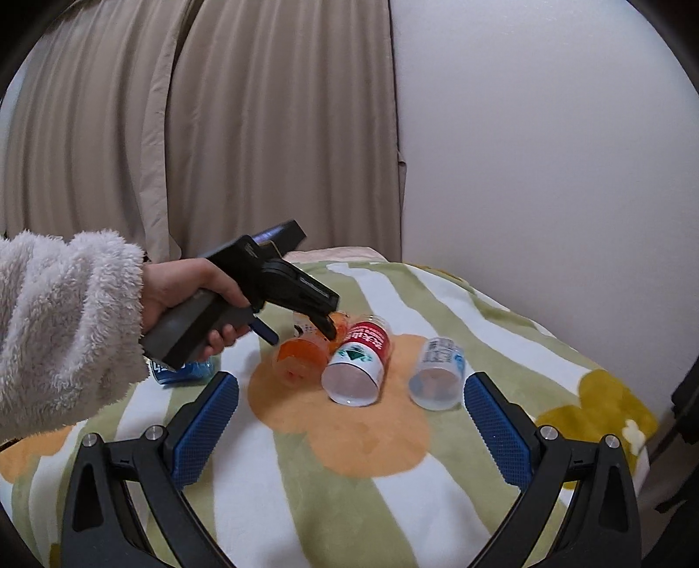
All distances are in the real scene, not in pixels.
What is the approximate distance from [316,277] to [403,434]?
414 mm

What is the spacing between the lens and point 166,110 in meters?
0.626

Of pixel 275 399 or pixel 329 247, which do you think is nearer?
pixel 275 399

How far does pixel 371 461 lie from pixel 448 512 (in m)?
0.084

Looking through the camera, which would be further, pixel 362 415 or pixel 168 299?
pixel 362 415

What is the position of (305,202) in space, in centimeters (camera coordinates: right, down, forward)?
(-16.3, -35.6, 98.0)

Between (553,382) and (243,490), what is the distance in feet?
1.196

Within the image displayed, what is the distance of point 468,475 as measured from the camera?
0.174 metres

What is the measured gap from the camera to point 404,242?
1078mm

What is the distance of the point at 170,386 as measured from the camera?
0.941 ft

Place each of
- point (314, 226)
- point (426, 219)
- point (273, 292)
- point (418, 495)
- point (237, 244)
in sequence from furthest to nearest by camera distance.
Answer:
point (314, 226) → point (426, 219) → point (273, 292) → point (237, 244) → point (418, 495)

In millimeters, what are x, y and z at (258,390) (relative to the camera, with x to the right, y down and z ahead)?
(-107, 113, 296)

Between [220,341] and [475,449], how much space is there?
248 mm

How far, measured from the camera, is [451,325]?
1.357ft

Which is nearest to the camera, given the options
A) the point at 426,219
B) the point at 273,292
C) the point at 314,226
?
the point at 273,292

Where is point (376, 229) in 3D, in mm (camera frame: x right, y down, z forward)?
(116, -273, 1079)

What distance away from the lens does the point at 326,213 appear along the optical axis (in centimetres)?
102.3

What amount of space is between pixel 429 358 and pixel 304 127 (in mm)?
966

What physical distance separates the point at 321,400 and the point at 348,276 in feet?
1.068

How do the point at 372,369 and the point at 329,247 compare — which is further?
the point at 329,247

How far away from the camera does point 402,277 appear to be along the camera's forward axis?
0.548 meters

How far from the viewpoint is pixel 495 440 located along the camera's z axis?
2.96 inches

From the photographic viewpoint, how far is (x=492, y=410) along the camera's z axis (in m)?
0.081
